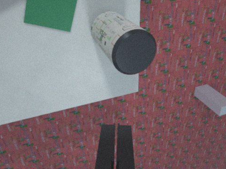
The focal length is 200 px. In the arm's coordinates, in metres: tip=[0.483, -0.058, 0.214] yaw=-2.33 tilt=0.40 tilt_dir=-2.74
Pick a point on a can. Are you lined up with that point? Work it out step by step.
Can: at (123, 43)
Where the gripper would land: (58, 18)
Error right in the image ≈ 0.067 m
Error up in the image ≈ -0.008 m
Image right, in the arm's axes = (cos(yaw), sin(yaw)) = (cos(-2.33), sin(-2.33)) = (-0.688, -0.725)
Image up, in the arm's axes = (-sin(yaw), cos(yaw)) = (0.725, -0.688)
Move = error right * image right + error up * image up = 0.067 * (-0.688, -0.725) + (-0.008) * (0.725, -0.688) = (-0.052, -0.043) m
New position = tip + move = (0.483, -0.058) + (-0.052, -0.043) = (0.431, -0.101) m
Length of the move = sqrt((-0.052)^2 + (-0.043)^2) = 0.067 m
Lined up (within 0.02 m)? 0.067 >= 0.02, so no
